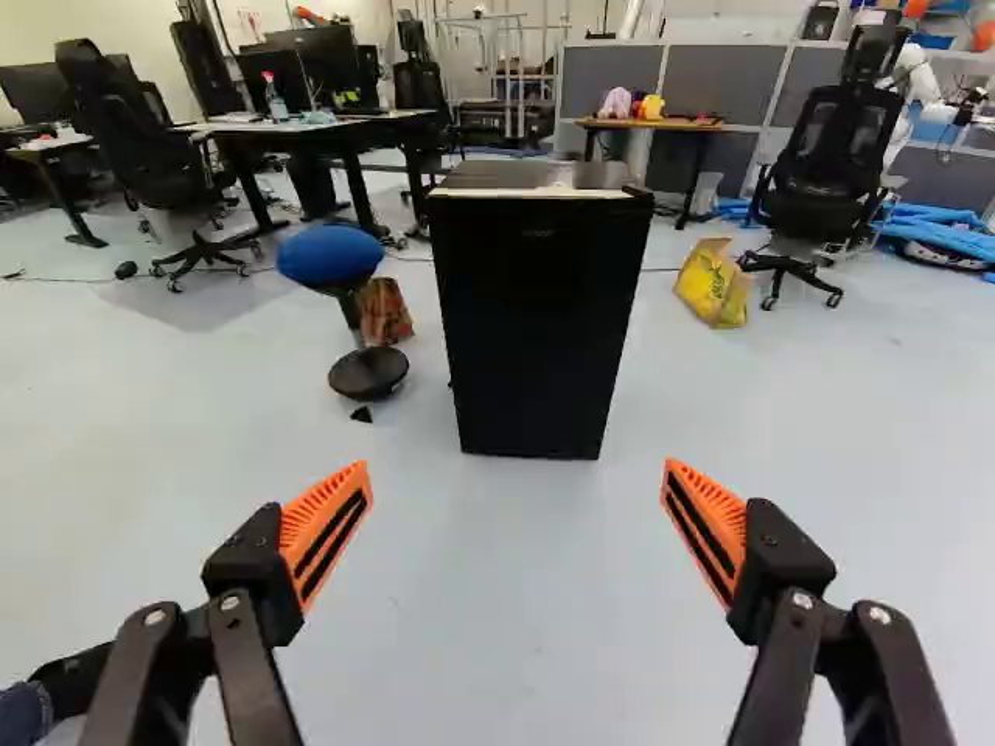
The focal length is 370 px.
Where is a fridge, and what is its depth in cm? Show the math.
Location: (538, 319)
Edge pixels: (442, 311), (628, 321)
Apparent size = sqrt((628 - 442)**2 + (321 - 311)**2) = 186 px
True size ~ 44.2 cm
Depth = focal length * true size / apparent size = 370 * 44.2 / 186 = 87.9 cm
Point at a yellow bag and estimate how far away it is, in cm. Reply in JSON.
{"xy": [711, 283], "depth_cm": 182.1}
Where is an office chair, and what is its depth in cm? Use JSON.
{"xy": [816, 154], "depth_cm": 162.4}
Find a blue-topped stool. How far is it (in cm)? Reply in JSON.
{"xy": [328, 257], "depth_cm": 105.8}
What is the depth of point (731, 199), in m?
3.074
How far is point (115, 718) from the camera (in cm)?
7.6
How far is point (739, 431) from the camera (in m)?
1.296
